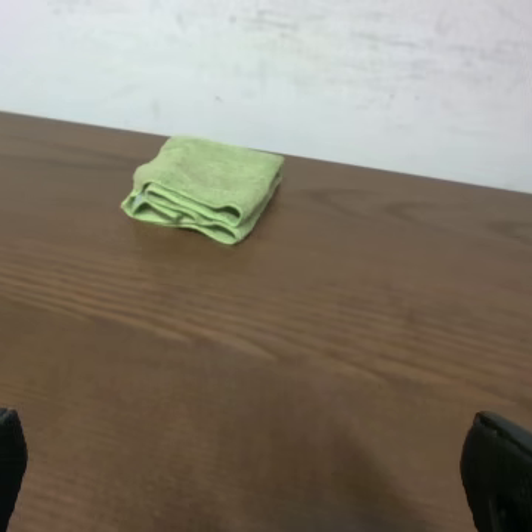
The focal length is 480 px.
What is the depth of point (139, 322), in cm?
34.8
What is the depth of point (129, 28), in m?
0.608
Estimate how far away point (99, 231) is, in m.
0.441
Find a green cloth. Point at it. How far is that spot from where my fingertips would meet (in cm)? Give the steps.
Where the fingertips would meet: at (236, 437), depth ~ 9.5 cm
Green cloth: at (204, 185), depth ~ 46.1 cm
Forward = object depth - fingertip depth = 46.1 - 9.5 = 36.6 cm
Right of the fingertips ~ -3.4 cm
Down from the fingertips ~ -11.2 cm
Straight-line distance = sqrt(forward**2 + right**2 + down**2) = sqrt(36.6**2 + (-3.4)**2 + (-11.2)**2) = 38.4 cm
